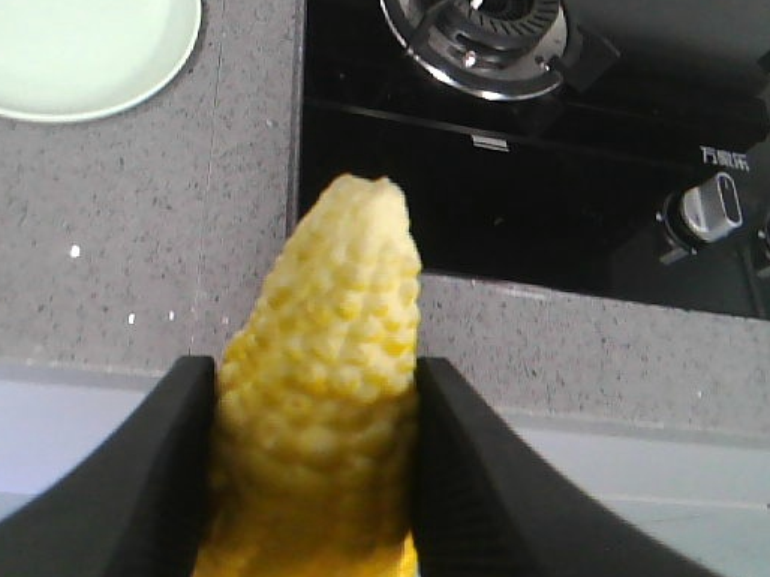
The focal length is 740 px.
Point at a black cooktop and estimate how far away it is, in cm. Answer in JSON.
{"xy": [550, 66], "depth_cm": 59.1}
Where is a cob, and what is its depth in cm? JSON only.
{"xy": [313, 429], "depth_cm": 10.0}
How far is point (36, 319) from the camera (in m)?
0.412
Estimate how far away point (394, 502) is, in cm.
10.6
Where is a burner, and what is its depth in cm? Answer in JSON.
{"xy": [471, 2], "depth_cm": 57.7}
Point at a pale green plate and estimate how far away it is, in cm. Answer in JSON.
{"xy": [44, 6], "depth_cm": 49.6}
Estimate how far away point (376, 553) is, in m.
0.106
